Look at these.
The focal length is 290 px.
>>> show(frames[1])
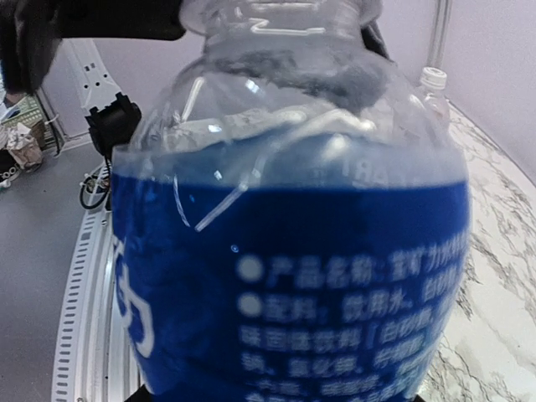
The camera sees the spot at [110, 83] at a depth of 37.1 centimetres.
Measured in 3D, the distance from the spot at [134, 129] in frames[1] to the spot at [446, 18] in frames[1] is 78.5 centimetres.
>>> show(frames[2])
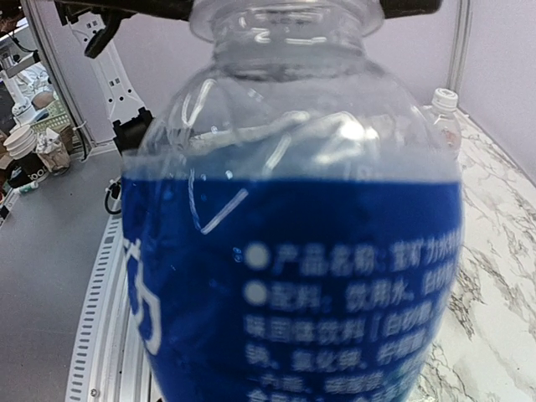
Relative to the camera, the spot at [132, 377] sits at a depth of 28.0 centimetres.
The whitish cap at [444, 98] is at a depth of 27.2 centimetres.
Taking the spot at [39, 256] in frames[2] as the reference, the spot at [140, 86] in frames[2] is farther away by 19.2 centimetres.
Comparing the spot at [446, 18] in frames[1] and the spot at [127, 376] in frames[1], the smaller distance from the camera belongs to the spot at [127, 376] in frames[1].
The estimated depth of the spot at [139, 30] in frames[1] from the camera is 9.4 centimetres.
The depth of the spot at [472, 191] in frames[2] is 41.7 centimetres.
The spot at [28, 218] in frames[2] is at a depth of 52.0 centimetres.
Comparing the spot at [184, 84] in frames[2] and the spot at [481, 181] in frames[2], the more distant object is the spot at [184, 84] in frames[2].
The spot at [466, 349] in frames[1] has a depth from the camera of 23.7 centimetres.
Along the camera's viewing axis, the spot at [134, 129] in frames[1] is 41.6 centimetres out.
